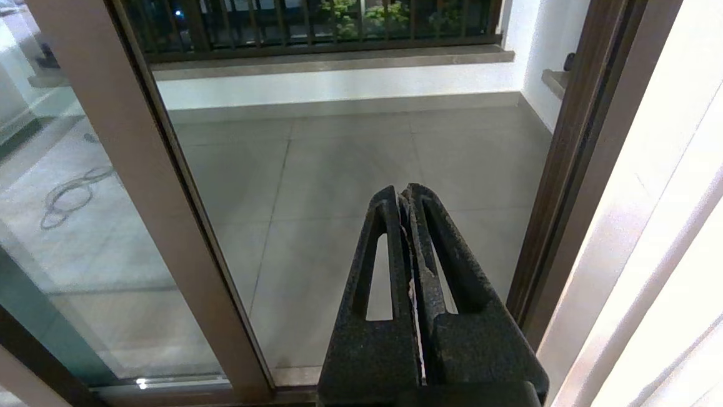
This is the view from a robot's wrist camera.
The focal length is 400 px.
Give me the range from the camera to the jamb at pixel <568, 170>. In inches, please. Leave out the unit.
17.8
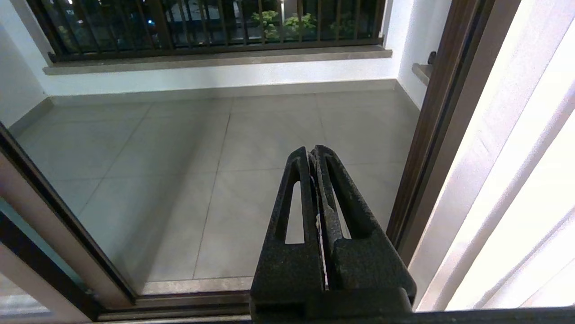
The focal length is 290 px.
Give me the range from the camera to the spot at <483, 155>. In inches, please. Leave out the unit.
14.5
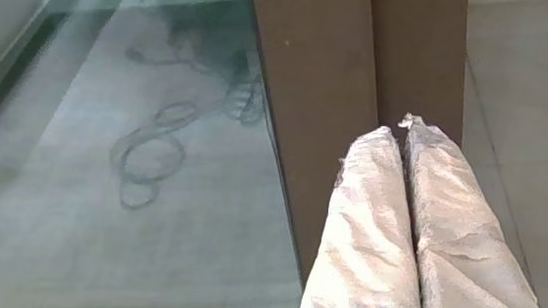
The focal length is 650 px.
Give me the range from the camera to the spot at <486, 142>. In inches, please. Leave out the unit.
60.7
